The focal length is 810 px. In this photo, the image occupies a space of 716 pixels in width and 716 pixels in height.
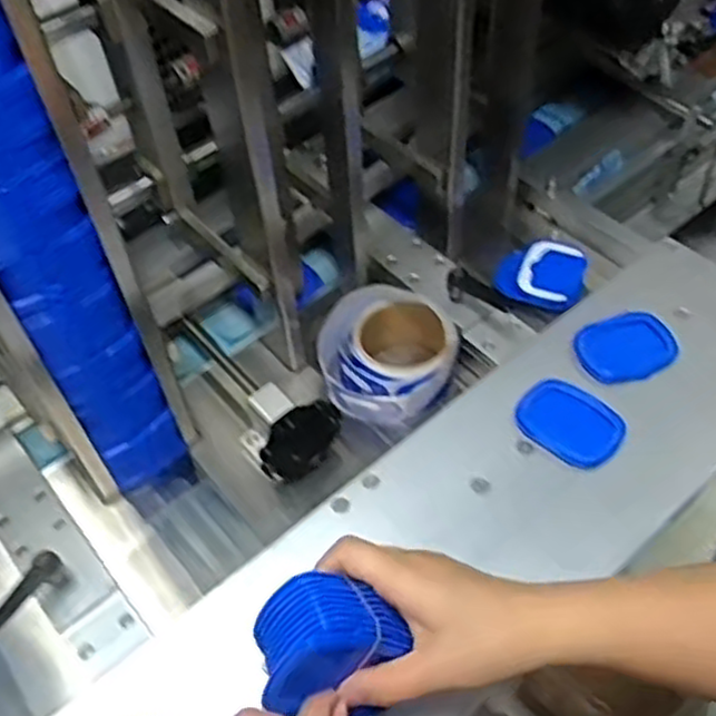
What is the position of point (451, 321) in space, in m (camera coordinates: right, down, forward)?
(0.083, -0.033, 0.717)

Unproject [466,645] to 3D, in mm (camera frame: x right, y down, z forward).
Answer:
(55, 147, 414)

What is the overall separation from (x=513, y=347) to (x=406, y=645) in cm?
34.1

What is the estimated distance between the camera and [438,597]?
0.43m

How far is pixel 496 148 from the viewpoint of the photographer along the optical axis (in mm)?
853

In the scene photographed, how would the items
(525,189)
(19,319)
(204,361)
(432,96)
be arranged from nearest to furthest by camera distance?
(19,319), (432,96), (204,361), (525,189)

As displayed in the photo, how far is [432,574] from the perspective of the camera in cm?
43.9

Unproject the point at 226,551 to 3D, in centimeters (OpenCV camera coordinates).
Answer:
(-10.4, 15.3, 63.9)

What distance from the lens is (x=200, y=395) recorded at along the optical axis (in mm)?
779

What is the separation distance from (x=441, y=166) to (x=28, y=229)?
1.271 feet

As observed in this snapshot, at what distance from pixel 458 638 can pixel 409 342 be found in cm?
36.9

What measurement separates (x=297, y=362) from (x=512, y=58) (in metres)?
0.35

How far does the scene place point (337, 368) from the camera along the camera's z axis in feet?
2.26

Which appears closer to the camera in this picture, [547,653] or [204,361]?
[547,653]

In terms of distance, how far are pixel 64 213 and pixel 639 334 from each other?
0.46 m

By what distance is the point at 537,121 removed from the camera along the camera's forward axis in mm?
947

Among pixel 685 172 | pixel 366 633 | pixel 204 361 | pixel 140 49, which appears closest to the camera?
pixel 366 633

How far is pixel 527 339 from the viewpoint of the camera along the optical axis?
70.7 cm

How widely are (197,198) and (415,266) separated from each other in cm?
21.0

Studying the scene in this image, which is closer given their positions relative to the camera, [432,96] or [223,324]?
[432,96]

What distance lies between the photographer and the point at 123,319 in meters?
0.56

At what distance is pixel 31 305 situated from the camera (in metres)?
0.51

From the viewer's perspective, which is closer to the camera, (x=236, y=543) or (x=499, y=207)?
(x=236, y=543)
